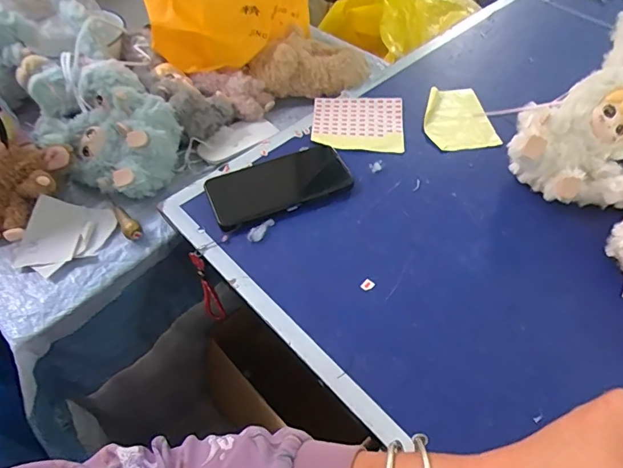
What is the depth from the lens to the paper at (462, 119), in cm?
61.4
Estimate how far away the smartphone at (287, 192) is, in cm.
54.5
